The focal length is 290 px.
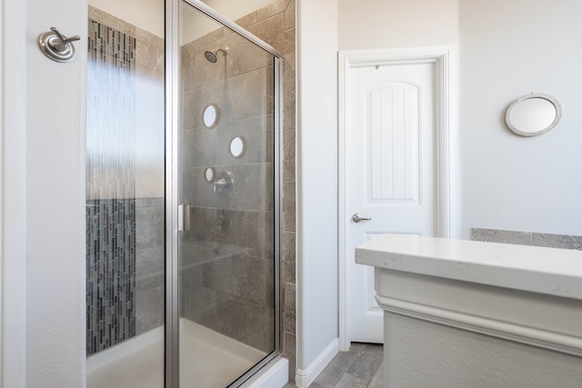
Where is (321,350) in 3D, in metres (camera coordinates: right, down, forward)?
(0.20, 1.03, 1.88)

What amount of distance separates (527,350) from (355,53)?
2082mm

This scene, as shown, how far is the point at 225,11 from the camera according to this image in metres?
2.18

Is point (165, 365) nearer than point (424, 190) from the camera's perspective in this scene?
Yes

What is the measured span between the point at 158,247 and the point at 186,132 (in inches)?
21.1

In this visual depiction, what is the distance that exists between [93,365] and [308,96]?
5.55 ft

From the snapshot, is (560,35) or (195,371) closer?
(195,371)

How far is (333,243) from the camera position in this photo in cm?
204

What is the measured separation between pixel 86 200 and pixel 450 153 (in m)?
2.10

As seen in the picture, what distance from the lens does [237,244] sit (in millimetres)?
1690

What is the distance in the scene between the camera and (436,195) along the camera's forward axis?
2.06 meters

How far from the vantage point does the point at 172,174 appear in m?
1.23

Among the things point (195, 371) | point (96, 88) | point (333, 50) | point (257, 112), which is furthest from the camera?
point (333, 50)

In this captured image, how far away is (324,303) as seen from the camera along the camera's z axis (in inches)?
75.7

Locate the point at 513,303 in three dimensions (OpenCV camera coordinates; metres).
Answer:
(0.34, 0.17, 0.44)

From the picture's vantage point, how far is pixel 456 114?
1990 millimetres

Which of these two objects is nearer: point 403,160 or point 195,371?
point 195,371

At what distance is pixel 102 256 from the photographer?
1092mm

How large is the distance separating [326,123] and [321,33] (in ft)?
1.94

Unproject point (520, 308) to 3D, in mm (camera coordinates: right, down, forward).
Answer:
(352, 176, 437)

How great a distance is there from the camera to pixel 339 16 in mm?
2125

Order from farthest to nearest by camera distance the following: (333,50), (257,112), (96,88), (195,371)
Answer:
(333,50) → (257,112) → (195,371) → (96,88)

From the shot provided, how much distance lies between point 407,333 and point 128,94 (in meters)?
1.28
